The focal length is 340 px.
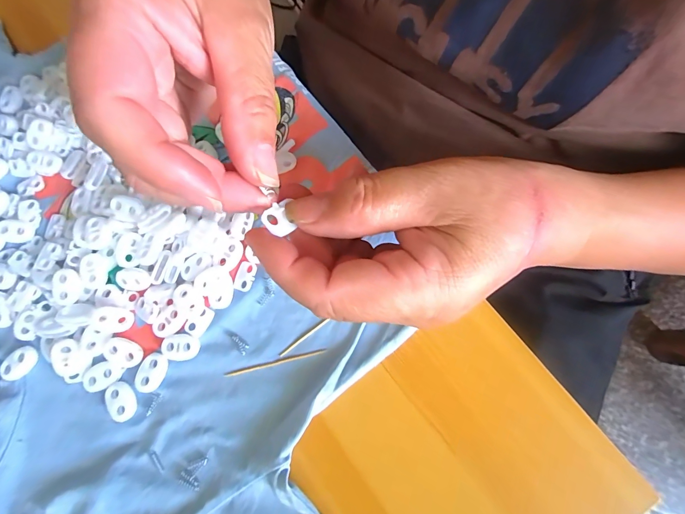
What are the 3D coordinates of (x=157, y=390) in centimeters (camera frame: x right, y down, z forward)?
(-11.0, 7.9, 20.5)

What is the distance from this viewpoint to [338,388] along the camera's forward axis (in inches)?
7.64

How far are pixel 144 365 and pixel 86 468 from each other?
0.064m

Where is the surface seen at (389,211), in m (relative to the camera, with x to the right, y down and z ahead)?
(0.017, -0.016, 0.125)

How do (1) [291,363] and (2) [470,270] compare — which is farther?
(1) [291,363]

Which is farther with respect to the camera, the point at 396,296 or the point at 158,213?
the point at 158,213

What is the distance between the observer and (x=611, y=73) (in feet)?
0.460

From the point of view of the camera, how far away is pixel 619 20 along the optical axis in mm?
126

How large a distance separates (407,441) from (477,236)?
13.3 cm

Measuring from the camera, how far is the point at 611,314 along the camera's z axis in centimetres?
29.9

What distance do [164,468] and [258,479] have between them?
2.22 inches

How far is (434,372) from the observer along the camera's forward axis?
0.202 m

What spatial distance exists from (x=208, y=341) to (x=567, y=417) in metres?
0.210

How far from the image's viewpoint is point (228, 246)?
21.8 centimetres

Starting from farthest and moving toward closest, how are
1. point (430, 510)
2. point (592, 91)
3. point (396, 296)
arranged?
1. point (430, 510)
2. point (592, 91)
3. point (396, 296)

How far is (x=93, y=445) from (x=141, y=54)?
215 millimetres

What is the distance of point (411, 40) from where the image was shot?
177 mm

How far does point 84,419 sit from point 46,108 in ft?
0.692

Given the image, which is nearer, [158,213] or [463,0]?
[463,0]

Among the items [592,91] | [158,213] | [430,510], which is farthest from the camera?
[158,213]

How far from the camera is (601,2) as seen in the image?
5.01 inches

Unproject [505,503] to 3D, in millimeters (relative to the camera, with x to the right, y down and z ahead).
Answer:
(86, 130, 183)

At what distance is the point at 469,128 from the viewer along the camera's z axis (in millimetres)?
206
